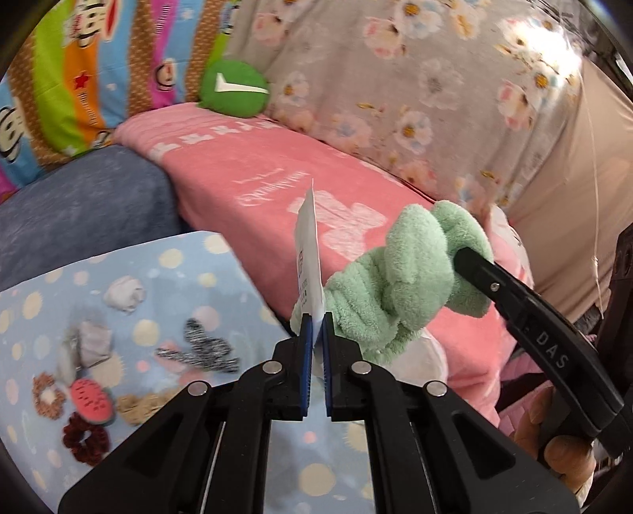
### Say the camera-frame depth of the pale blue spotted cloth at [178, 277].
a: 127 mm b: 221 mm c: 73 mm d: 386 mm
d

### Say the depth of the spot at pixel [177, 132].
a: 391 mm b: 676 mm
b

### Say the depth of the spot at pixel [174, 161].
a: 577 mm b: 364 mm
a

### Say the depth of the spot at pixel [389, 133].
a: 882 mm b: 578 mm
a

